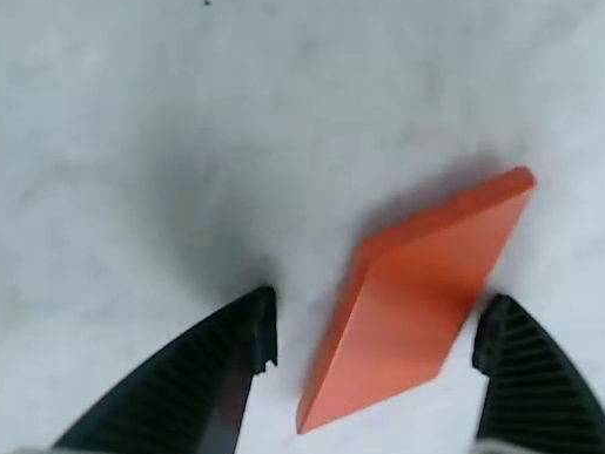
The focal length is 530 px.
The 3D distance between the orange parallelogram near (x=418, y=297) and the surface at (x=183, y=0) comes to 8 cm.
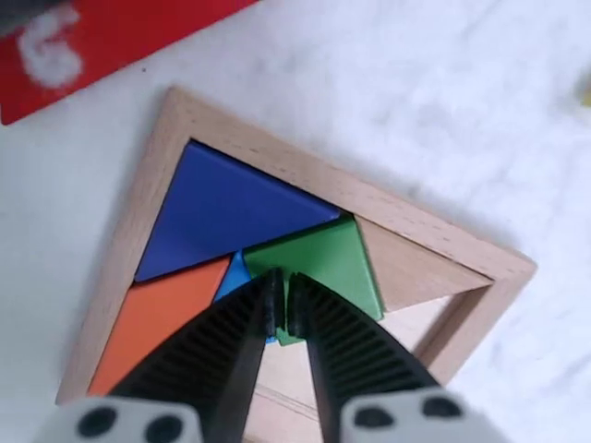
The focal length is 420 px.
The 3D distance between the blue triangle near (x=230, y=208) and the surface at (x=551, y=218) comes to 10 cm.
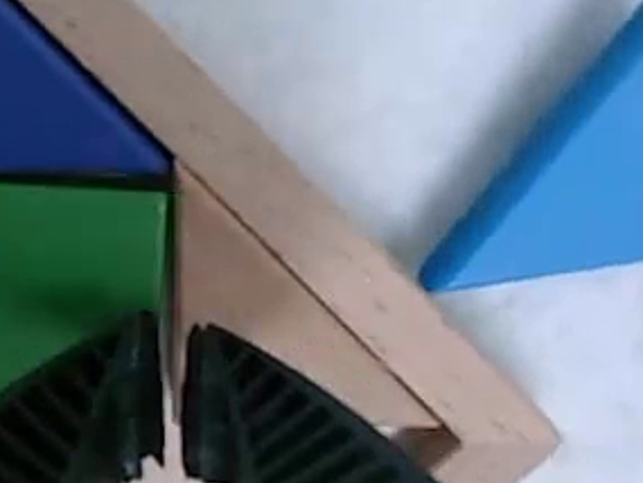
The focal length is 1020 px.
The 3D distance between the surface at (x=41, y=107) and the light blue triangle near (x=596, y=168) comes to 7 cm.
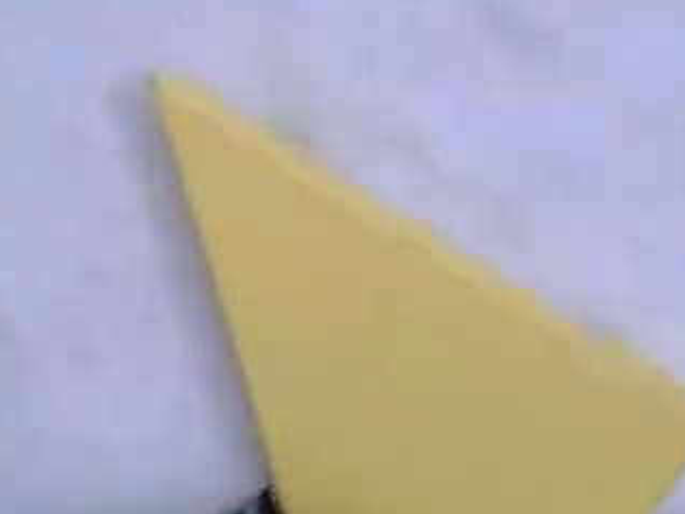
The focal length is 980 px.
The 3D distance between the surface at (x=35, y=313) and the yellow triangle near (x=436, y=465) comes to 5 cm.
